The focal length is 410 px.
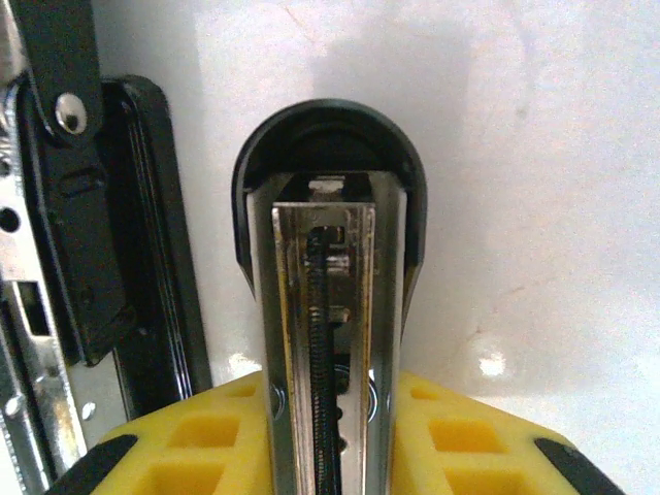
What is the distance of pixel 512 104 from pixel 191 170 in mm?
63

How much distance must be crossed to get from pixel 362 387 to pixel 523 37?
64 millimetres

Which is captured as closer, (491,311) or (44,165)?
(44,165)

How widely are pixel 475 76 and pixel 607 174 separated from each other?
31mm

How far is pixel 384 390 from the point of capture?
6.2 centimetres

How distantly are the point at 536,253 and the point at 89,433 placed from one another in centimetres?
9.2

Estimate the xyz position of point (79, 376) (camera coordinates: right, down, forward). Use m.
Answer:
(-0.044, 0.023, 0.071)

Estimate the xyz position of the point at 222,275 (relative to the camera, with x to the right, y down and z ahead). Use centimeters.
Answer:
(-2.4, 0.6, 9.1)

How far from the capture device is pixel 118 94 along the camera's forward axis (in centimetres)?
7.2

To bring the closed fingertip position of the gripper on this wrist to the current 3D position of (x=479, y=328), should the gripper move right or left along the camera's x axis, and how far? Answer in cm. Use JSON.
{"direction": "right", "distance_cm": 3.2}

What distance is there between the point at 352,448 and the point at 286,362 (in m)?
0.020

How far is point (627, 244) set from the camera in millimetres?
78

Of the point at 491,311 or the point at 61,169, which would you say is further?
the point at 491,311

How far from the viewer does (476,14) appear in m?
0.068

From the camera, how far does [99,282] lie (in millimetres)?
71

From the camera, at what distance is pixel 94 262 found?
69 mm

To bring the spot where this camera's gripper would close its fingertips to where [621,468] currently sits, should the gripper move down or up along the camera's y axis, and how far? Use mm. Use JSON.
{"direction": "down", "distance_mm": 20}

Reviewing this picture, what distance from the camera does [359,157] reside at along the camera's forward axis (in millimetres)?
67

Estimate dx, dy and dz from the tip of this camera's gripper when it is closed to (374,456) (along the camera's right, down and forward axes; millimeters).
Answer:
(6, 0, -29)

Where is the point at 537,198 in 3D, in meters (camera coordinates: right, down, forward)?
(0.040, -0.009, 0.077)

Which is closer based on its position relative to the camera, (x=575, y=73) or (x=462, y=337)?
(x=575, y=73)

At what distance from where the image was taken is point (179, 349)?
87 mm

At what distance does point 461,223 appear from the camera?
8.0 centimetres

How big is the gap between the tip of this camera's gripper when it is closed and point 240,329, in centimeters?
2.6
